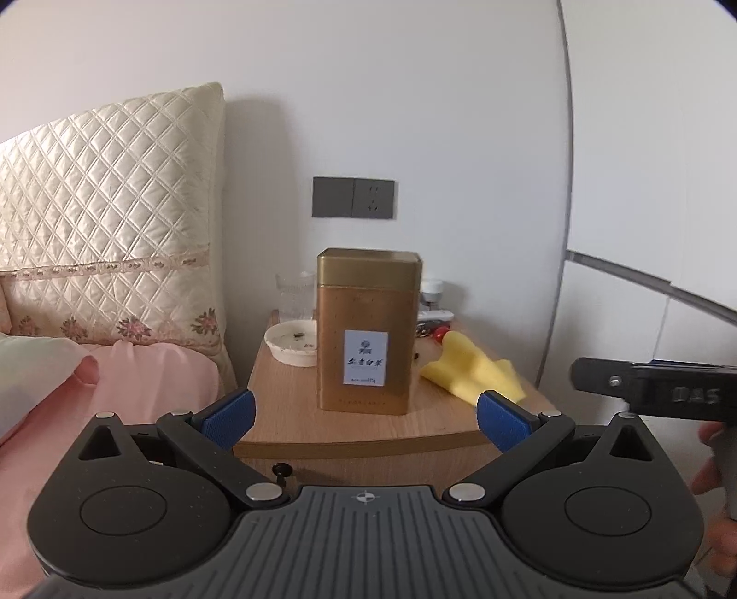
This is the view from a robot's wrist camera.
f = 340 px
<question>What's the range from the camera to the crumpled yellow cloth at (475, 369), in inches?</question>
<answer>About 17.2 in</answer>
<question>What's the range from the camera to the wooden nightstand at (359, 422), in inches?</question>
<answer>About 14.4 in</answer>
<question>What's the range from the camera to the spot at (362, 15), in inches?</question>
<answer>About 21.8 in</answer>
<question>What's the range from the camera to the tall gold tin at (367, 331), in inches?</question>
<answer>About 13.9 in</answer>
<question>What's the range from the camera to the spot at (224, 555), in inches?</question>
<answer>About 1.6 in</answer>
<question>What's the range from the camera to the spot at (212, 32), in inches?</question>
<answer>About 20.0 in</answer>
